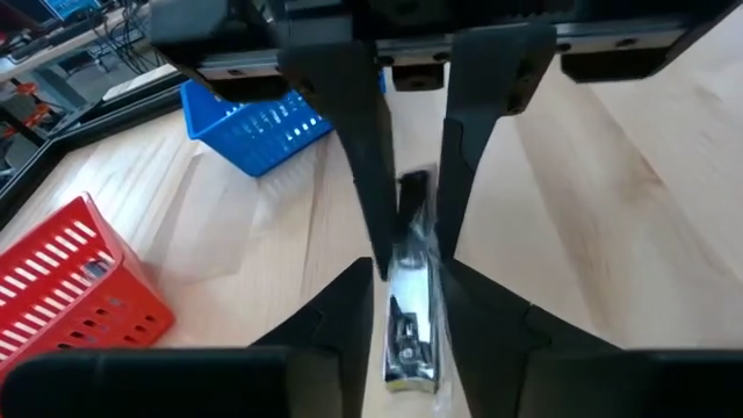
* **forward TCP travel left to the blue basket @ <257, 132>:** 16.6 cm
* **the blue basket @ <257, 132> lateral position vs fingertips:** 9.2 cm to the left
